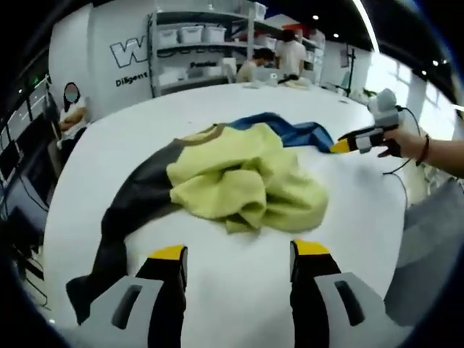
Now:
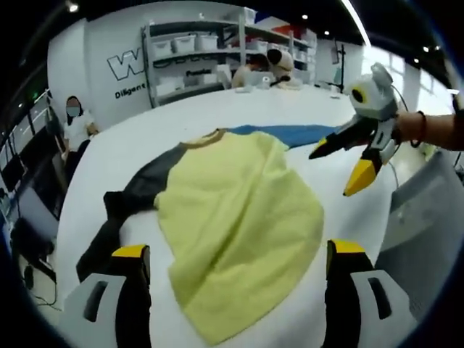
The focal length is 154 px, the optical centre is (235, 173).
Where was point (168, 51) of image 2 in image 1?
[174, 40]
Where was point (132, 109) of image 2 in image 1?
[132, 98]
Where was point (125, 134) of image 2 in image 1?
[121, 124]
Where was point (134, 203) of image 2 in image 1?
[124, 214]
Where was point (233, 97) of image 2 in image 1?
[239, 92]
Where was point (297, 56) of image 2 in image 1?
[304, 55]
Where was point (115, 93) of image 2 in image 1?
[116, 81]
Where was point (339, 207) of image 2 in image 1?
[358, 229]
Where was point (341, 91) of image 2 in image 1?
[348, 95]
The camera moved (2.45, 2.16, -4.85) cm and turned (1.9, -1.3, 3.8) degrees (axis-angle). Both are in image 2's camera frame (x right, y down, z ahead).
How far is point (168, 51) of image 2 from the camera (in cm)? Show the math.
Same point in image 1: (174, 40)
Lens distortion: too large to triangulate
Depth by eye ≈ 140.9 cm
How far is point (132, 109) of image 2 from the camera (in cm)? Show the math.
Same point in image 1: (132, 98)
Lens distortion: too large to triangulate
Depth by eye ≈ 192.7 cm
